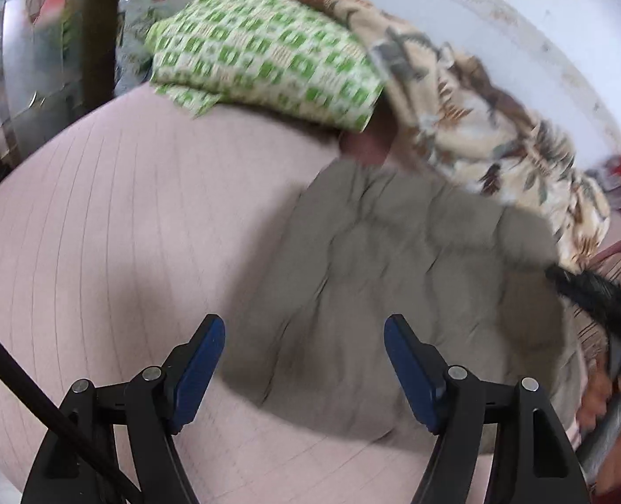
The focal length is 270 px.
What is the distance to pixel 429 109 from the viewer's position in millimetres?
426

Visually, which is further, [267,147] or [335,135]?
[335,135]

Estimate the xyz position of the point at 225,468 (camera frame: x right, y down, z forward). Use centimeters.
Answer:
(-6.9, 18.2, 16.4)

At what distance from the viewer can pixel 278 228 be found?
1.165 feet

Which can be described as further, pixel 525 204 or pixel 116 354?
pixel 525 204

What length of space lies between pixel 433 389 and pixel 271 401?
15.6 centimetres

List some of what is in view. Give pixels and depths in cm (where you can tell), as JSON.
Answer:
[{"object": "dark wooden post", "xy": [99, 19]}, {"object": "pale pink bed sheet", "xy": [108, 225], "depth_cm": 26.2}, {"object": "green-and-white checked pillow", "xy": [263, 49], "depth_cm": 36.9}, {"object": "grey-brown garment", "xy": [394, 278]}]

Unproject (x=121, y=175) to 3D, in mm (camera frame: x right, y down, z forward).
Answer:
(-275, -111, 314)

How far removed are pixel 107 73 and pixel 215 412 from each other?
3.209 ft

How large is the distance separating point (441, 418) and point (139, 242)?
317 mm

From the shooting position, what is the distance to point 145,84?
0.484m

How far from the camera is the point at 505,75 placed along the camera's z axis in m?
0.501

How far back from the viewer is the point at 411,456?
21.3 centimetres

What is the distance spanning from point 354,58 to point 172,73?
0.364 m

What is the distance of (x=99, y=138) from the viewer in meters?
0.344

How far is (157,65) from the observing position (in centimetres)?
40.8

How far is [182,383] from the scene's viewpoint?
6.4 cm

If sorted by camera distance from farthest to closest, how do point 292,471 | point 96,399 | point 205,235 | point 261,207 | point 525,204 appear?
1. point 525,204
2. point 261,207
3. point 205,235
4. point 292,471
5. point 96,399
